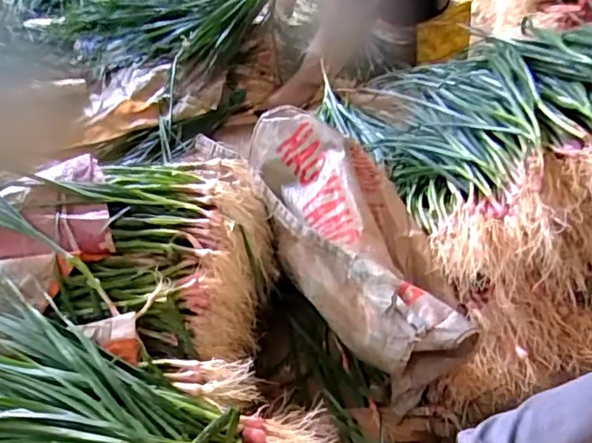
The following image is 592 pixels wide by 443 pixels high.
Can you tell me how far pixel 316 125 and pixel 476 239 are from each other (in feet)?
1.001

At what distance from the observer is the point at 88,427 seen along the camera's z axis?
465mm

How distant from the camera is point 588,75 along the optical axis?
2.317 ft

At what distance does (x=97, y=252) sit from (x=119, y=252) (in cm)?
2.7

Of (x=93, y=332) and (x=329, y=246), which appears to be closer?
(x=93, y=332)

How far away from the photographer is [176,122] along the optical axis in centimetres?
142.7

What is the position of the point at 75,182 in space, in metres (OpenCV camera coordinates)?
(-0.308, -0.055, 0.754)

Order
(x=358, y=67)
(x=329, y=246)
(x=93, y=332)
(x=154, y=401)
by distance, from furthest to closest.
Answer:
(x=358, y=67) > (x=329, y=246) > (x=93, y=332) > (x=154, y=401)

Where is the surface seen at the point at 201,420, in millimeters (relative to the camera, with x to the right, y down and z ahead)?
(-96, 201, 545)

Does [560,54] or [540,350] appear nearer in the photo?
[540,350]

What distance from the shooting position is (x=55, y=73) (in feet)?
5.234

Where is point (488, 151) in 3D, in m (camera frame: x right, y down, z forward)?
(0.257, -0.093, 0.719)

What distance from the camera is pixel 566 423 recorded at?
12.29 inches

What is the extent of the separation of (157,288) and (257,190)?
211 mm

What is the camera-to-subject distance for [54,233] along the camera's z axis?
0.702m

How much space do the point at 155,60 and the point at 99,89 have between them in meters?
0.187

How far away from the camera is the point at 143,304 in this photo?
2.198 ft

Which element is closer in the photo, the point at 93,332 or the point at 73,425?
the point at 73,425

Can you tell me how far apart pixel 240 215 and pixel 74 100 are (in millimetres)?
1074

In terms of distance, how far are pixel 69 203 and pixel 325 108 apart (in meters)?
0.822

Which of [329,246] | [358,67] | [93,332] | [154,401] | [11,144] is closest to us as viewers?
[154,401]

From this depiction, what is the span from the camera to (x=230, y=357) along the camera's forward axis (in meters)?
0.678

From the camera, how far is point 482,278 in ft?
2.174
